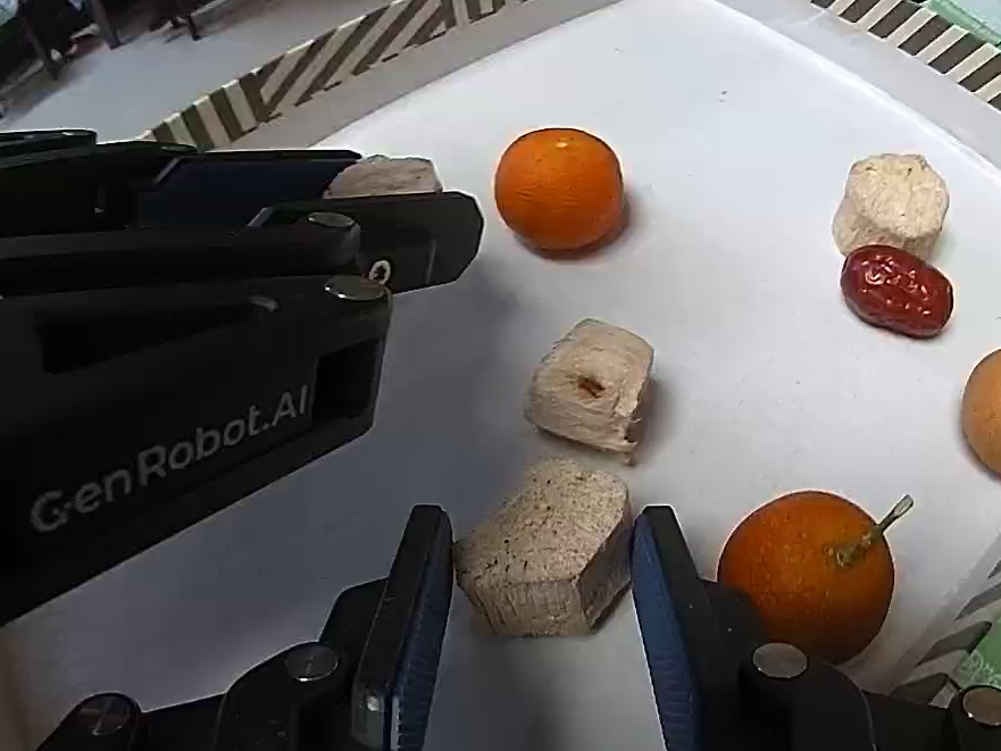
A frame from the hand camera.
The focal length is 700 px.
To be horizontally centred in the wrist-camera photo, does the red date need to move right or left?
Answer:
left
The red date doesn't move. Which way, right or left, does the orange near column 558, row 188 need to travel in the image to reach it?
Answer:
right
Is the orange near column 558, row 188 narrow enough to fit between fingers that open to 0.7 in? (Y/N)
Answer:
N
